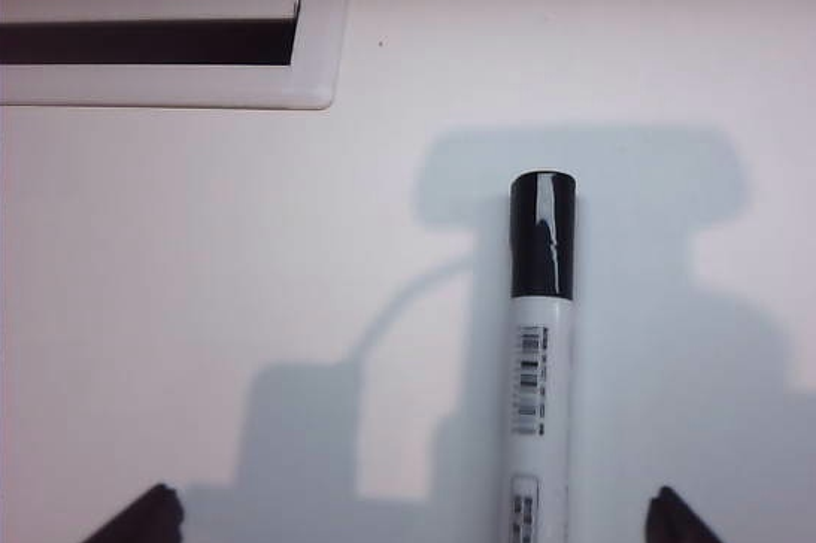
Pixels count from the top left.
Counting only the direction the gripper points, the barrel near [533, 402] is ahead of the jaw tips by 5.1 cm.
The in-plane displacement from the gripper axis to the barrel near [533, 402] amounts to 2.0 cm to the right and 2.9 cm down.
